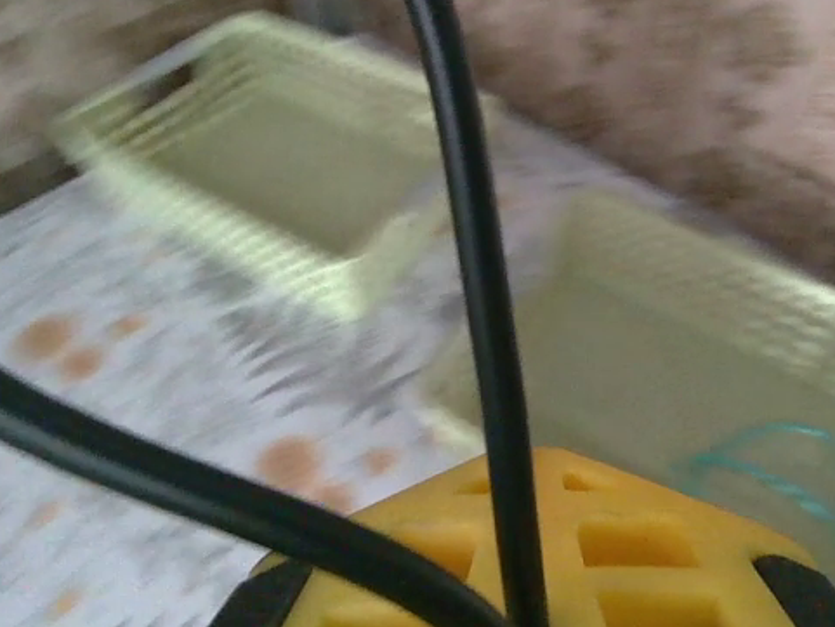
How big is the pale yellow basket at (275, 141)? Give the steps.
Physical size ≈ 29.6 cm
Edges: (139, 70), (440, 227)
Size in pixels = √((440 - 139)² + (227 - 70)²) = 339 px
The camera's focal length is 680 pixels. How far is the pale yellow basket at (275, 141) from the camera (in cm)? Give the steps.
Distance = focal length · physical size / size in pixels = 680 · 29.6 / 339 = 59.4 cm
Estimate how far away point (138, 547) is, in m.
0.393
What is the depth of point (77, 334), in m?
0.490
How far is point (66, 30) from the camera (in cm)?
60.5
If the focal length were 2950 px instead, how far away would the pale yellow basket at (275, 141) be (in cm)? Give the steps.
Distance = focal length · physical size / size in pixels = 2950 · 29.6 / 339 = 257.6 cm
